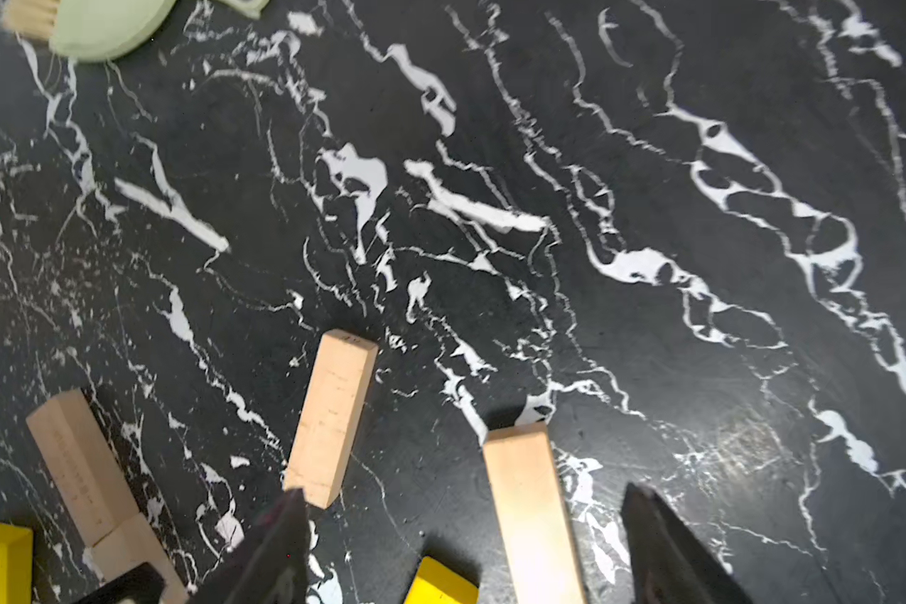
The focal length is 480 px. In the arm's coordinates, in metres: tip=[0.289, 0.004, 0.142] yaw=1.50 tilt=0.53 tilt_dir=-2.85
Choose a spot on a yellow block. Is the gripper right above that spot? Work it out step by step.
Yellow block: pixel (1, 544)
Spot straight below the gripper: (532, 366)
Offset right in the image ~ -0.294 m
Offset up in the image ~ -0.104 m
Image right, in the arm's axes = (cos(yaw), sin(yaw)) = (cos(1.50), sin(1.50)) = (0.071, 0.997)
Image up, in the arm's axes = (-sin(yaw), cos(yaw)) = (-0.997, 0.071)
Move = offset right * image right + offset up * image up = -0.294 * (0.071, 0.997) + (-0.104) * (-0.997, 0.071) = (0.083, -0.301) m
New position = tip + move = (0.289, 0.004) + (0.083, -0.301) = (0.372, -0.297) m
Distance to move = sqrt(0.083**2 + (-0.301)**2) = 0.312 m
Lined up (within 0.02 m)? 0.312 >= 0.02, so no
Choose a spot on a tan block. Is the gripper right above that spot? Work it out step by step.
Tan block: pixel (526, 488)
Spot straight below the gripper: (532, 366)
Offset right in the image ~ -0.002 m
Offset up in the image ~ -0.047 m
Image right, in the arm's axes = (cos(yaw), sin(yaw)) = (cos(1.50), sin(1.50)) = (0.071, 0.997)
Image up, in the arm's axes = (-sin(yaw), cos(yaw)) = (-0.997, 0.071)
Move = offset right * image right + offset up * image up = -0.002 * (0.071, 0.997) + (-0.047) * (-0.997, 0.071) = (0.047, -0.005) m
New position = tip + move = (0.289, 0.004) + (0.047, -0.005) = (0.336, -0.001) m
Distance to move = sqrt(0.047**2 + (-0.005)**2) = 0.047 m
Lined up (within 0.02 m)? 0.047 >= 0.02, so no
